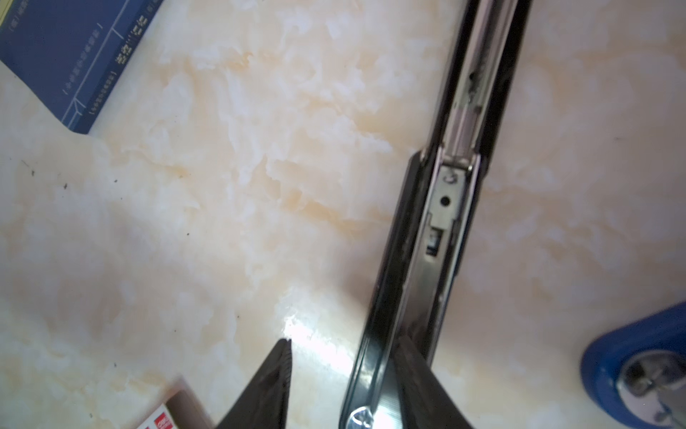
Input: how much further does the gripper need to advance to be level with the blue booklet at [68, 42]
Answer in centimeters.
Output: 12.4 centimeters
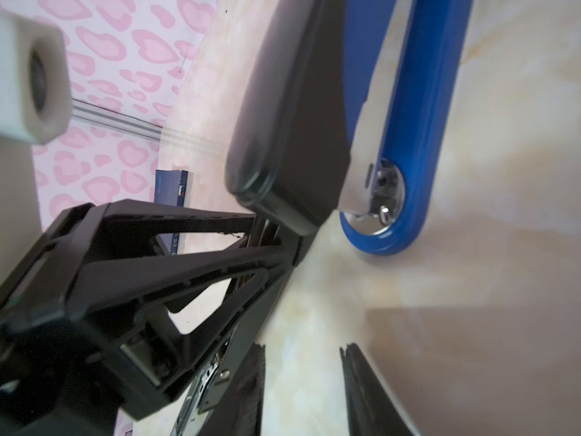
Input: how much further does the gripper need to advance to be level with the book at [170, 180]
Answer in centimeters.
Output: 33.9 centimeters
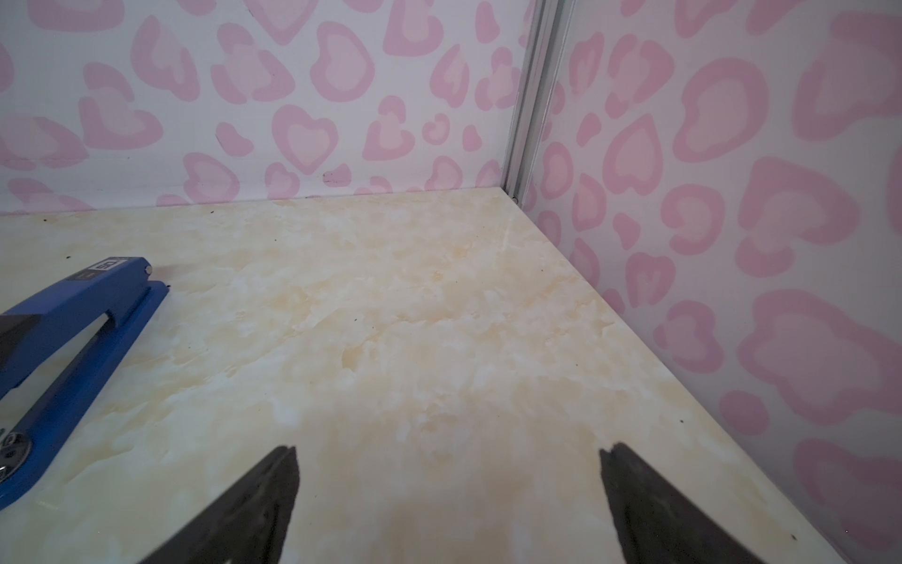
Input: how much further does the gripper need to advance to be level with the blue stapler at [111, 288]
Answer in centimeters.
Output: 13.2 centimeters
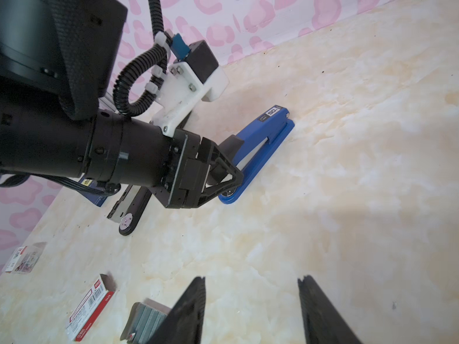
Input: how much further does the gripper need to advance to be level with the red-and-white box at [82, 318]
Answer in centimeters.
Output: 10.0 centimeters
